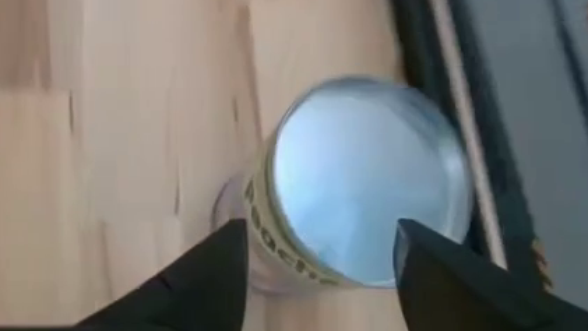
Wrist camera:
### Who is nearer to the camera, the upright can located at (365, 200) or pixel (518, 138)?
the upright can located at (365, 200)

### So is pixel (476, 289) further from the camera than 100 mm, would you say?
nope

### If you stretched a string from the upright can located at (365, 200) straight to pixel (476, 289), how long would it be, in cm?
6.4 cm

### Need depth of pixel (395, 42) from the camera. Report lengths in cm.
28.6 cm

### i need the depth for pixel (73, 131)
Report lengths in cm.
20.5 cm

